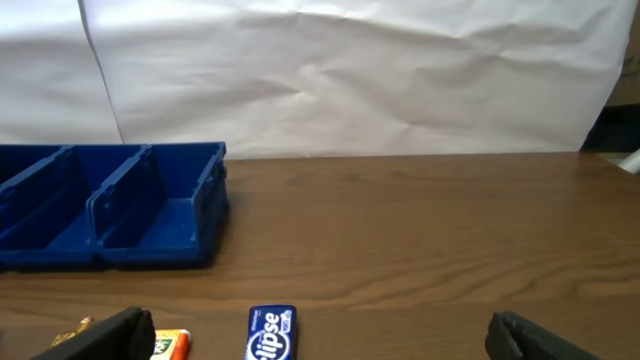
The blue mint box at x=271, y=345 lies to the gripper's left.
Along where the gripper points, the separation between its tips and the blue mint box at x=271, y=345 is 10.8 cm.
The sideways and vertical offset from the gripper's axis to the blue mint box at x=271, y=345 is 4.1 cm left and 14.5 cm down.
